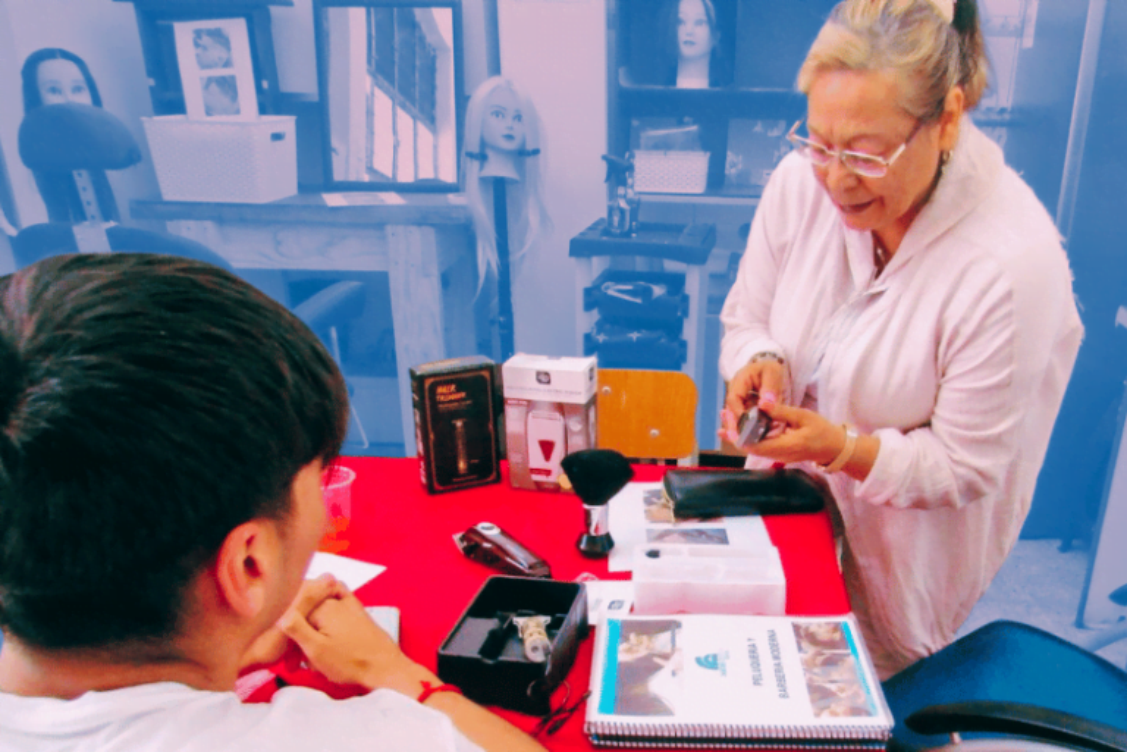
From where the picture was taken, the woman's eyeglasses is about 1.23 meters away.
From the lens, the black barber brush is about 1.20 meters away.
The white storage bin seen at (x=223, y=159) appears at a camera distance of 2.43 meters.
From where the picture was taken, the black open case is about 1.04 meters away.
